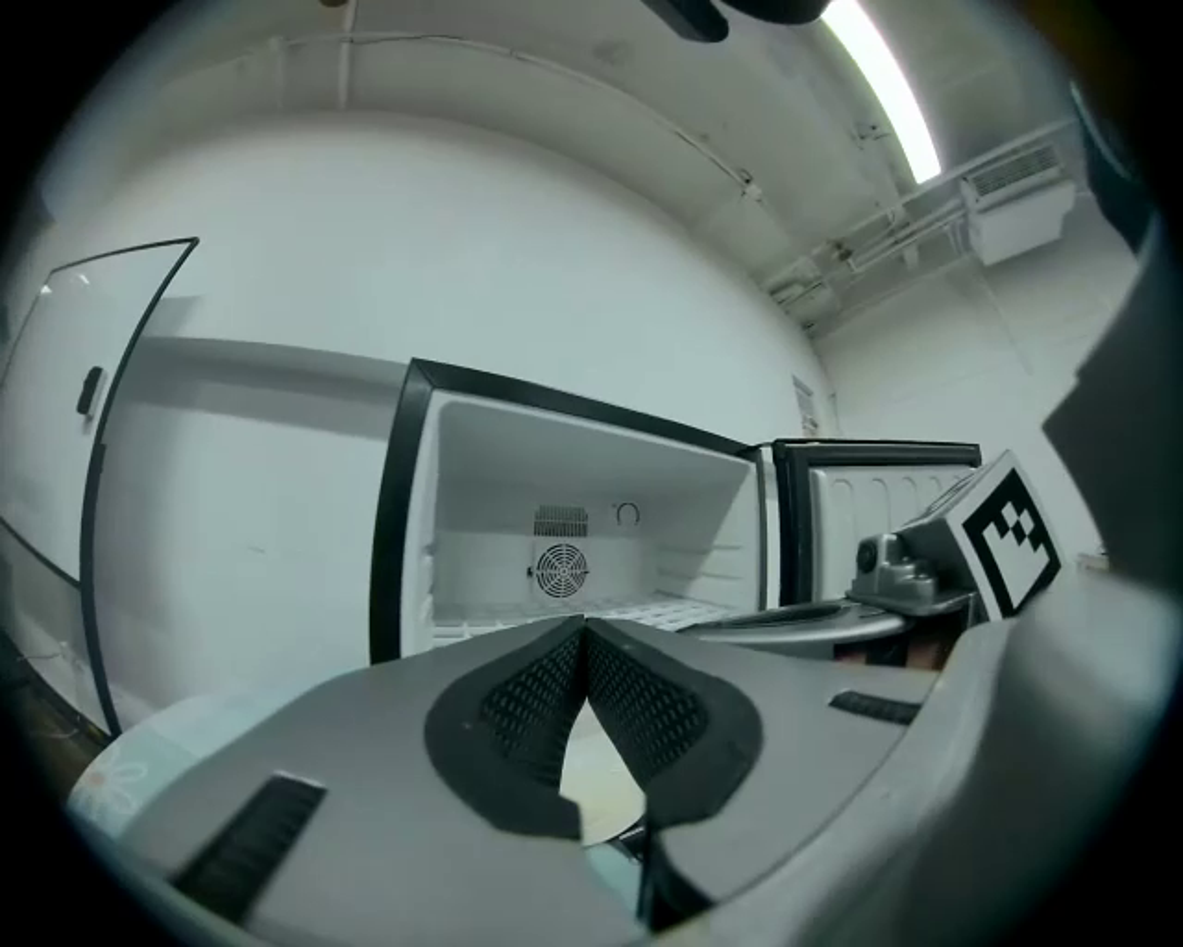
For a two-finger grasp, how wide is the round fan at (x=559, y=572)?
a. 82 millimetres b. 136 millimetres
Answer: a
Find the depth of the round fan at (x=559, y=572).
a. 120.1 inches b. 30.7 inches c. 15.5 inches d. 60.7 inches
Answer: c
